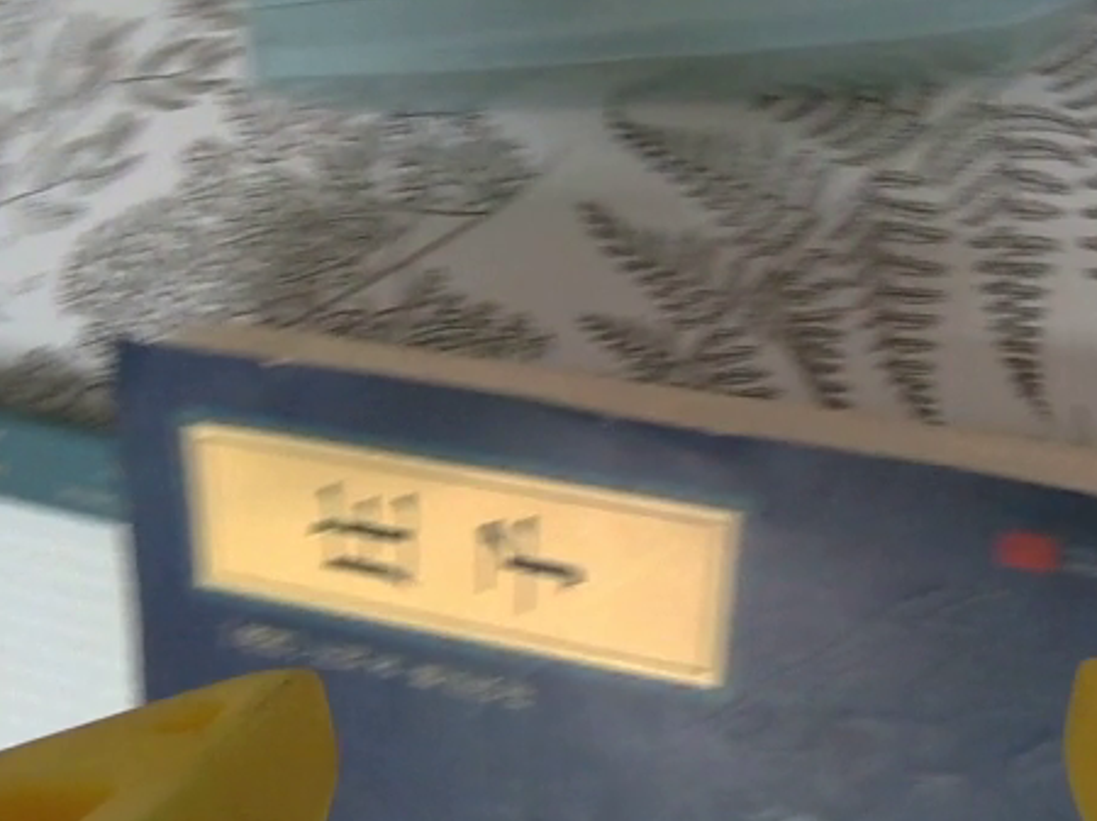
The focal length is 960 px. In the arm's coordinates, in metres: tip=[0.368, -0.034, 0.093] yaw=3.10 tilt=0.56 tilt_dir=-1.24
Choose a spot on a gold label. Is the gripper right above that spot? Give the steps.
Gold label: at (708, 668)
Going straight down, the gripper lands at: (769, 611)
Error right in the picture ≈ -0.010 m
Error up in the picture ≈ -0.010 m
Picture right, in the arm's axes = (cos(yaw), sin(yaw)) = (cos(3.10), sin(3.10)) = (-0.999, 0.042)
Picture up, in the arm's axes = (-sin(yaw), cos(yaw)) = (-0.042, -0.999)
Move = error right × picture right + error up × picture up = -0.010 × (-0.999, 0.042) + (-0.010) × (-0.042, -0.999) = (0.010, 0.010) m
Goal = tip + move = (0.368, -0.034) + (0.010, 0.010) = (0.378, -0.024) m
Distance to move = √(0.010² + 0.010²) = 0.014 m
Lined up (within 0.02 m)? 0.014 < 0.02, so yes
